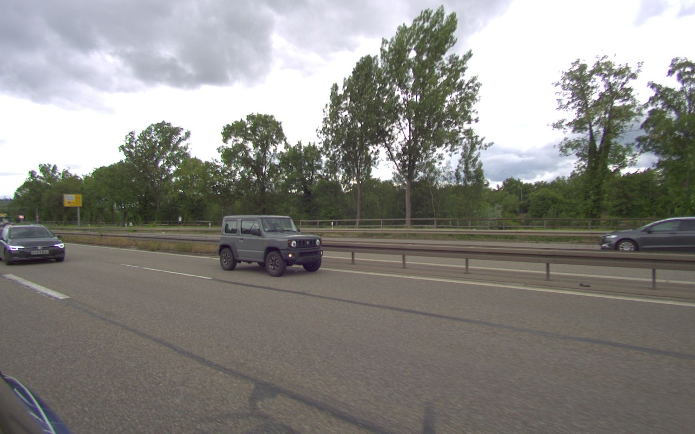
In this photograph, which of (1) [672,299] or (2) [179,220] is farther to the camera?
(2) [179,220]

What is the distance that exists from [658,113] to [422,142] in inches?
657

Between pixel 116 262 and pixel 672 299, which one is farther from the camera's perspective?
pixel 116 262

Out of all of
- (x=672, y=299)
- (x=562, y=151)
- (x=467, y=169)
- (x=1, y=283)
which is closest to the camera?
(x=672, y=299)

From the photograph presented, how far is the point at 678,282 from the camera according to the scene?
8.42 m

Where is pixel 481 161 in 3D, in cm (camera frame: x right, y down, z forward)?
(1386, -560, 3967)

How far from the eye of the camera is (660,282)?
26.6 ft

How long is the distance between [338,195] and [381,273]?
4018cm

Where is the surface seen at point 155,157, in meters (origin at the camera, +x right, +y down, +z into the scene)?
(-33.43, -10.13, 65.62)

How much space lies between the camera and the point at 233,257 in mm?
11441

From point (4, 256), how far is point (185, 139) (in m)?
59.6

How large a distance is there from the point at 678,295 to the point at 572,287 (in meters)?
1.69

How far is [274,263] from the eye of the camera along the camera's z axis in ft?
40.2

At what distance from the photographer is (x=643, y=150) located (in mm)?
25683

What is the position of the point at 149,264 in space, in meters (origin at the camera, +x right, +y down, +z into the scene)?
(-6.76, 1.57, 12.83)

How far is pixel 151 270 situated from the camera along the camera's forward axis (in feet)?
36.3

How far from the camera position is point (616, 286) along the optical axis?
8.08m

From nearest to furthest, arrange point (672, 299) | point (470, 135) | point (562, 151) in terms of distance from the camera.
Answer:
point (672, 299)
point (562, 151)
point (470, 135)

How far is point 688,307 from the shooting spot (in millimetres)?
6178

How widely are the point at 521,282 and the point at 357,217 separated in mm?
32586

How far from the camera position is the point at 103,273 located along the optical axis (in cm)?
1038

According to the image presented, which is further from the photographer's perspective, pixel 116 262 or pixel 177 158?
pixel 177 158

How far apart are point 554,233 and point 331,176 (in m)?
24.9
